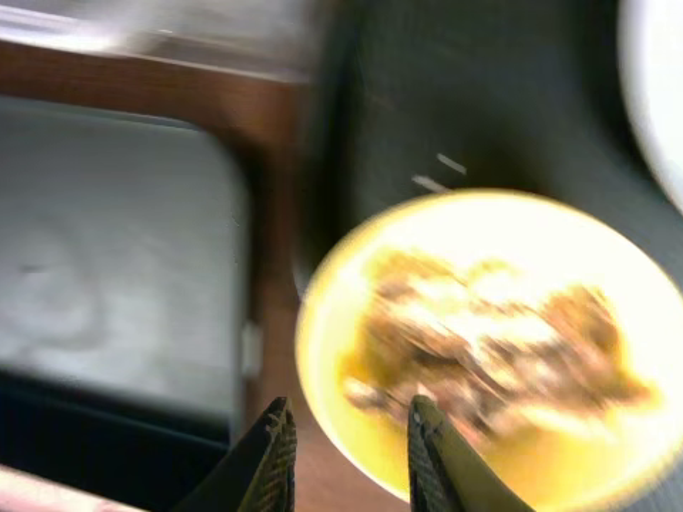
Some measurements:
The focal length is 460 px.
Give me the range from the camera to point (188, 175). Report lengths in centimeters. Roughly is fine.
Around 21 centimeters.
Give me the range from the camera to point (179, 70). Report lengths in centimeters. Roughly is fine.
Around 19 centimeters.
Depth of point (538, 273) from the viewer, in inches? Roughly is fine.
Around 7 inches.
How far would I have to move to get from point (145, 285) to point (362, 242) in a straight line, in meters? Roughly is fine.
Around 0.12 meters.
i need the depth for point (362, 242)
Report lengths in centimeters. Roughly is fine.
Around 17 centimeters.
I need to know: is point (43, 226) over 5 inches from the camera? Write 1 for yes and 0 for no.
1
